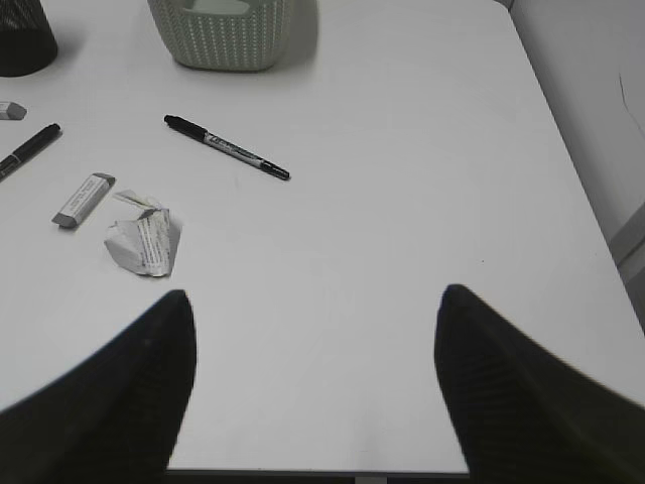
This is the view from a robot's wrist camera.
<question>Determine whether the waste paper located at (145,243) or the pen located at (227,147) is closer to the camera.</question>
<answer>The waste paper is closer to the camera.</answer>
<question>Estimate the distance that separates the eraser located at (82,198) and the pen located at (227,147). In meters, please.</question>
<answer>Roughly 0.130 meters in a straight line.</answer>
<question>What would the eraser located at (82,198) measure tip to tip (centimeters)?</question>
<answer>5.7 centimeters.</answer>
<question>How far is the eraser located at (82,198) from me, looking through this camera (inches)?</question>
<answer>Depth: 16.1 inches.</answer>
